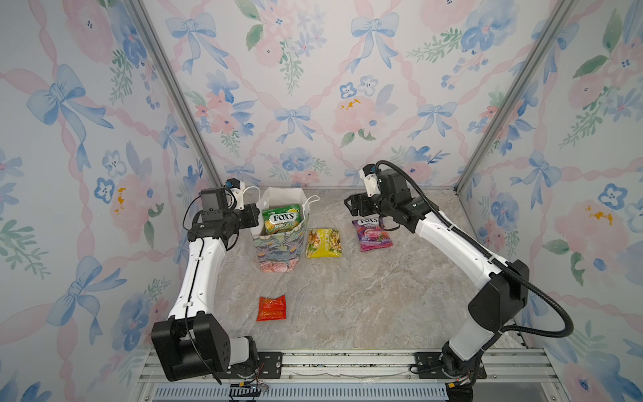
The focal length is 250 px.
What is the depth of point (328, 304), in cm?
88.1
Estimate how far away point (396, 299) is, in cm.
88.9
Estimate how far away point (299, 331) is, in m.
0.820
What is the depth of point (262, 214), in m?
0.838
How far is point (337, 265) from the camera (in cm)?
97.0
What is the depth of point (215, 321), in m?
0.421
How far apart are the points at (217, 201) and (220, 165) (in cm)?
62.9
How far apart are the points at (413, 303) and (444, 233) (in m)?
0.448
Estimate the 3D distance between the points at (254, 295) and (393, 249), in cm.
56.6
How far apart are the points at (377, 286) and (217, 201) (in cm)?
62.5
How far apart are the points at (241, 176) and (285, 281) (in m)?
0.583
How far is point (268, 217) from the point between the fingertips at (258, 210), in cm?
4.4
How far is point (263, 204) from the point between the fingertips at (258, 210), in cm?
5.6
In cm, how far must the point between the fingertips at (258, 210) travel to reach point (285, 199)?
12.6
